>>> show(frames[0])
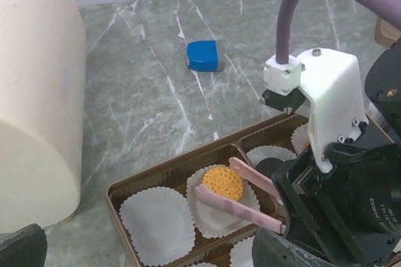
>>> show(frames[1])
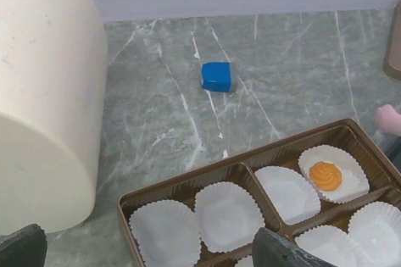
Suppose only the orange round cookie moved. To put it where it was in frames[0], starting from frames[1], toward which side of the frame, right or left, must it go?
left
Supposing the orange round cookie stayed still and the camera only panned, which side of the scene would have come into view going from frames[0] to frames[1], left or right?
left
